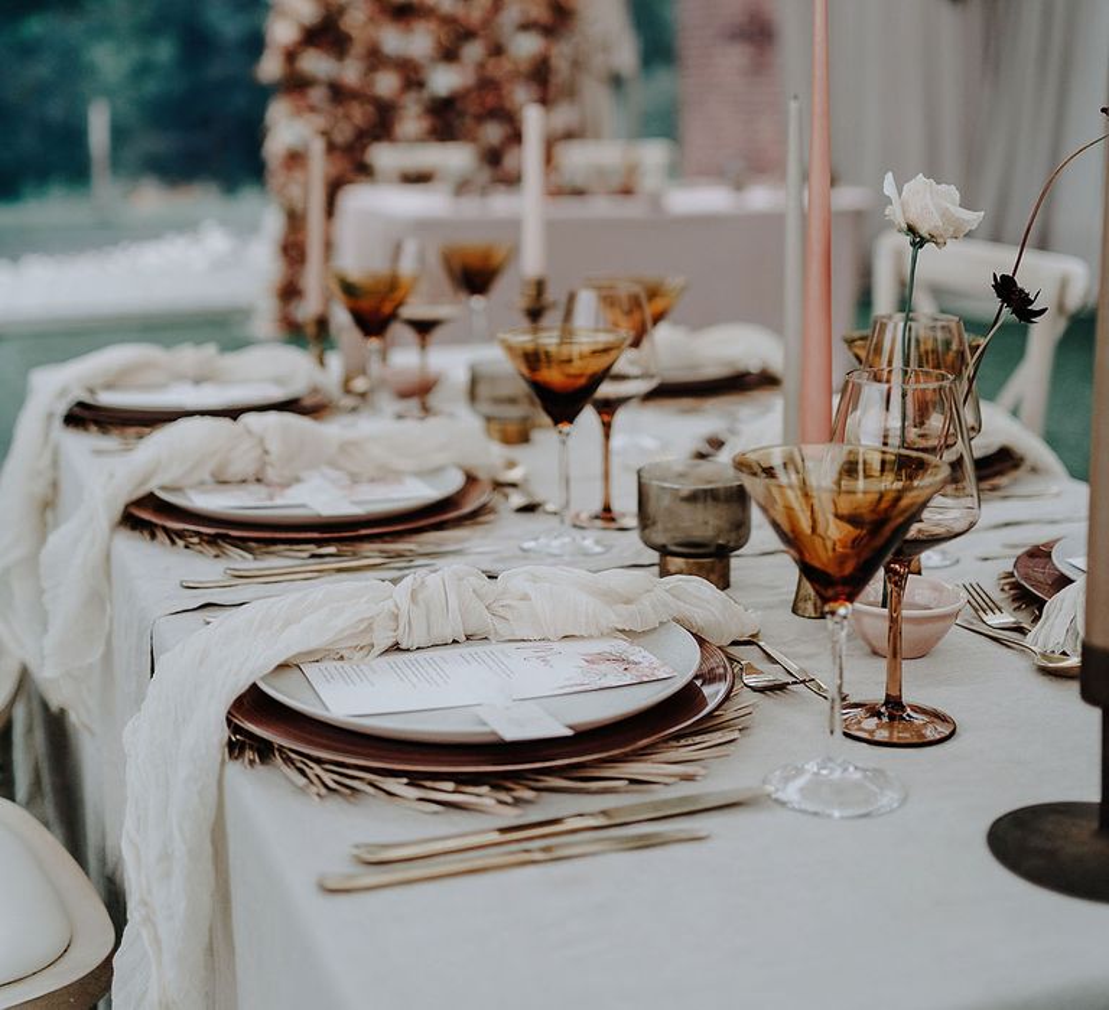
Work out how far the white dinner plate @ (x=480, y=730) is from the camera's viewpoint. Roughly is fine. The depth of the white dinner plate @ (x=480, y=730) is 1.4 meters.
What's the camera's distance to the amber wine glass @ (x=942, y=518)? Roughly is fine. The distance between the camera and the amber wine glass @ (x=942, y=518) comes out to 1.4 meters.
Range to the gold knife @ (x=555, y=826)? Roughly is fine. Judging by eye, the gold knife @ (x=555, y=826) is 1.3 meters from the camera.
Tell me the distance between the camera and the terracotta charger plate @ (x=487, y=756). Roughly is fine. The estimated depth of the terracotta charger plate @ (x=487, y=756) from the camera is 1.4 meters.
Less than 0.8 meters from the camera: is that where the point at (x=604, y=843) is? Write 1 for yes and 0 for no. 0
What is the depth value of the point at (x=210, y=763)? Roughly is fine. The point at (x=210, y=763) lies at roughly 1.4 meters from the camera.
